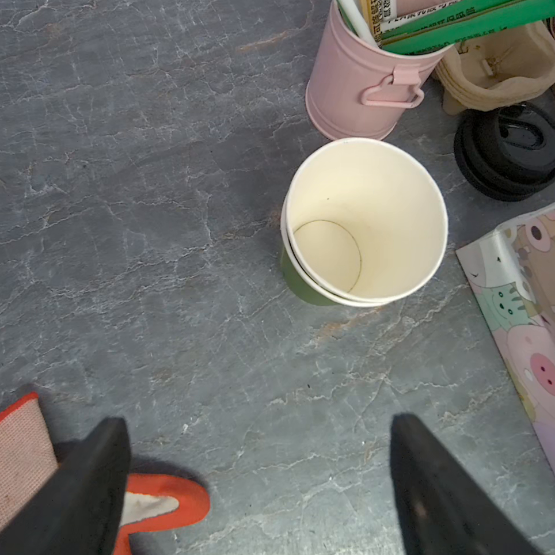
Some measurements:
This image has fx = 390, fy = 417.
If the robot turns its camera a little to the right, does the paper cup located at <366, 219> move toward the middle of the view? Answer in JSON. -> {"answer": "yes"}
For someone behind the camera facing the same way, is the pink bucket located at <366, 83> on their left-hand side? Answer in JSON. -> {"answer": "no"}
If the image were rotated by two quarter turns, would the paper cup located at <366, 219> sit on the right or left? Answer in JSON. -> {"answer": "left"}
